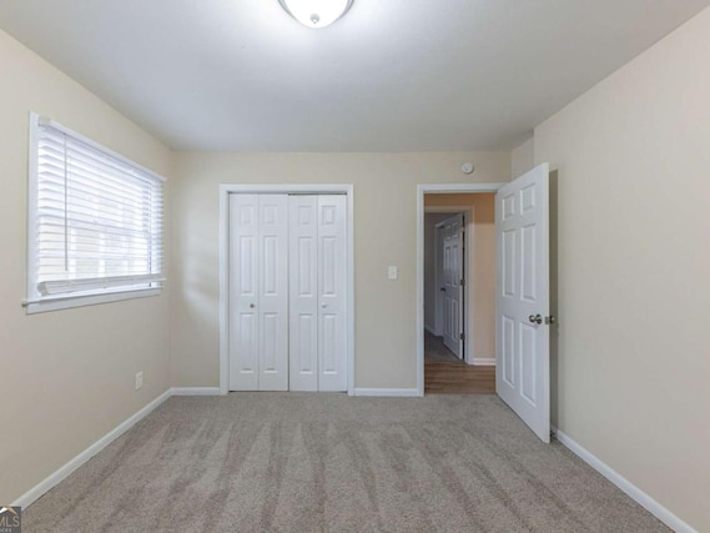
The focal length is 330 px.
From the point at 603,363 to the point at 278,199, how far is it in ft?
9.41

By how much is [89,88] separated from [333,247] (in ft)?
7.14

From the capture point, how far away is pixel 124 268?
2486 mm

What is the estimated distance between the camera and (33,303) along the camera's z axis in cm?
169

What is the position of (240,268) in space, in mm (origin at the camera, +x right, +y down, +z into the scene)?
(-1158, 25, 3259)

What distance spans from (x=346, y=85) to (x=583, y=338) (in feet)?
7.37

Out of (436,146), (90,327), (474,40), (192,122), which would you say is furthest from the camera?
(436,146)

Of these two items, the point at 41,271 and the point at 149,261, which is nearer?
the point at 41,271

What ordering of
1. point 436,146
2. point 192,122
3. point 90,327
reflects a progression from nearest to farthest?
point 90,327 → point 192,122 → point 436,146

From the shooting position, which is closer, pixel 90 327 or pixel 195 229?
pixel 90 327

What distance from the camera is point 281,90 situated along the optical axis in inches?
81.4

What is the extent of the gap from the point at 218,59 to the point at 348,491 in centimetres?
247

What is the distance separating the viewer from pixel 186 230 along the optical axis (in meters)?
3.16

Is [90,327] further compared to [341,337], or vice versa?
[341,337]

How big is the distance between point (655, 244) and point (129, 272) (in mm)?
3433

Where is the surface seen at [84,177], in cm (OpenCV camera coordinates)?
(-175, -57, 206)

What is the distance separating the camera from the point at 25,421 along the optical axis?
1651 mm

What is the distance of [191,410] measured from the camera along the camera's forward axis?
2.83 meters

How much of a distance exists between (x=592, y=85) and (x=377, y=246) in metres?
1.93

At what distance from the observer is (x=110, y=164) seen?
90.7 inches

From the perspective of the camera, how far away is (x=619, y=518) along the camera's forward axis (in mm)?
1718

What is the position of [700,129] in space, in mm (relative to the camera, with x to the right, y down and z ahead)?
(1550, -618, 1559)

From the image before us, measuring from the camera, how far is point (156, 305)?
2891 mm
